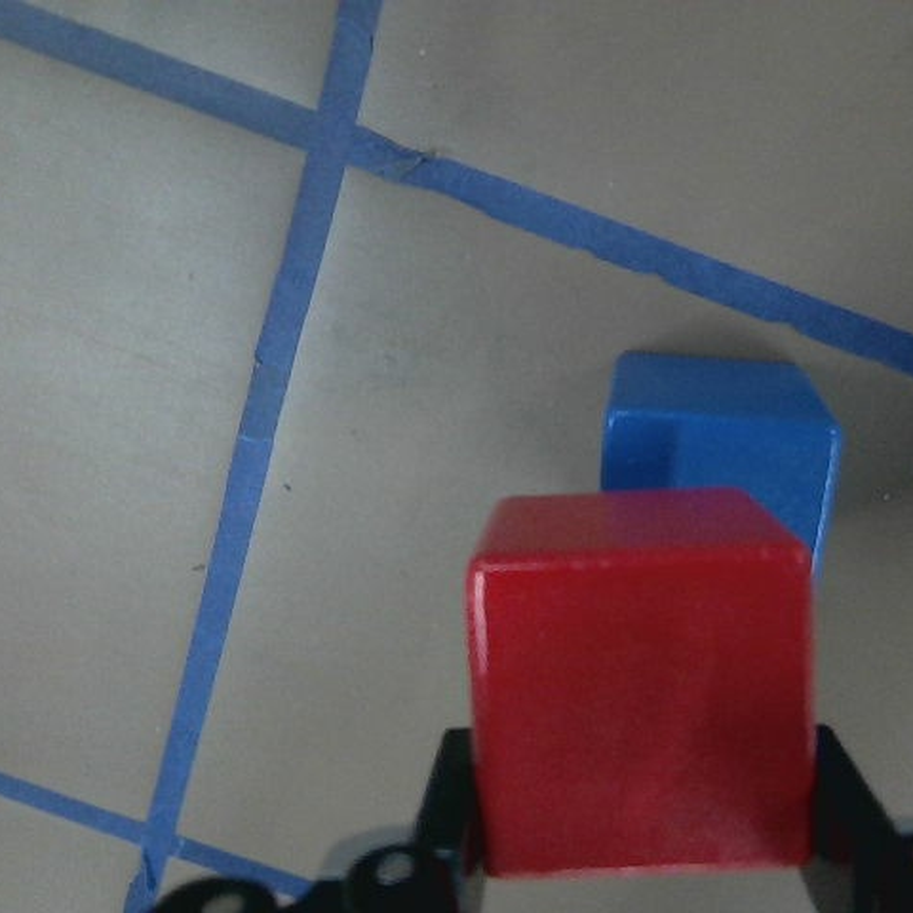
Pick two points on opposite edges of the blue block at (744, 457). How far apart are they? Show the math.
Actual size ~ 4.9 cm
Edges: (605, 429), (836, 476)
Size in the image = sqrt((836 - 605)**2 + (476 - 429)**2) = 236 px
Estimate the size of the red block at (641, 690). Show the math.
Actual size ~ 6.2 cm
Edges: (635, 493), (647, 870)
Size in the image = sqrt((647 - 635)**2 + (870 - 493)**2) = 377 px
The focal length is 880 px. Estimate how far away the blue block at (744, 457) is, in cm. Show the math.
Distance = focal length * actual size / size in the image = 880 * 4.9 / 236 = 18.3 cm
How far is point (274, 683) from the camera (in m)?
0.276
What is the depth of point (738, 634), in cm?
12.6
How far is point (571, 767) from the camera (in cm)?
12.9
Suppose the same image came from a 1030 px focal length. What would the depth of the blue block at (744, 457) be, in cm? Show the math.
Distance = focal length * actual size / size in the image = 1030 * 4.9 / 236 = 21.4 cm
